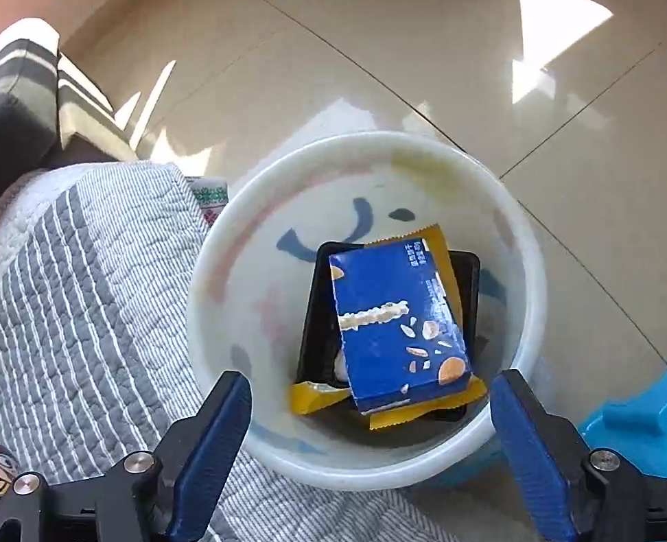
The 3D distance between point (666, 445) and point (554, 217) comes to 0.320 metres.
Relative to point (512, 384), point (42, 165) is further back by 0.402 metres.
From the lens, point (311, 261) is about 0.320 metres away.
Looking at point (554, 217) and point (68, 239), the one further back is point (554, 217).
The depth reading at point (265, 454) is 0.187 metres.
